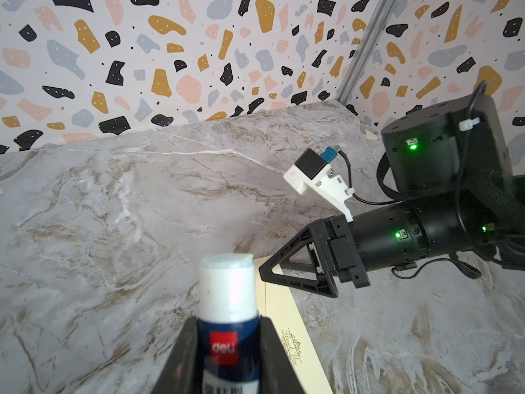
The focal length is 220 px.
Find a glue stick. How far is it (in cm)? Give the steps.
Pixel: (227, 308)
Endpoints: (198, 324), (258, 323)
Apparent size = √((258 − 198)² + (324 − 323)²) = 60 px
True size ≈ 2.4 cm
Distance = focal length × true size / apparent size = 220 × 2.4 / 60 = 8.8 cm
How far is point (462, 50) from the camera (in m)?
0.464
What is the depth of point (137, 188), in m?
0.379
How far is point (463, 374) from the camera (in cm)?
26.9
